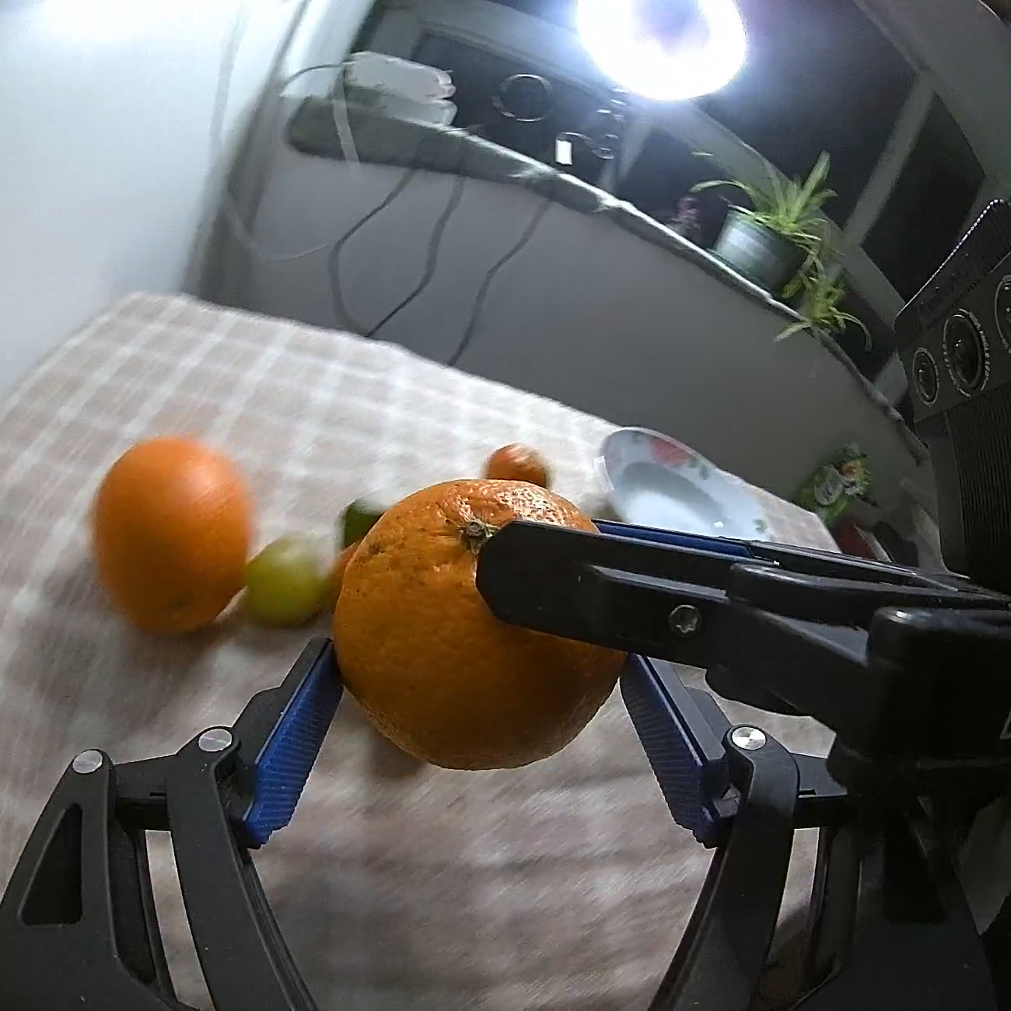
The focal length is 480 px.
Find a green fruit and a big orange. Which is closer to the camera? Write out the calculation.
Green fruit: at (284, 582), depth ≈ 16.7 cm
Big orange: at (477, 623), depth ≈ 8.8 cm
Comparison: 8.8 < 16.7
Closer to the camera: big orange
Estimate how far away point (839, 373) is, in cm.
70.1
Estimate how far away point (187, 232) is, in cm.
39.0
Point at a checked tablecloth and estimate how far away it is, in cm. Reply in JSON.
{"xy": [103, 701], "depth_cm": 11.8}
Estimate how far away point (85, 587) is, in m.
0.141
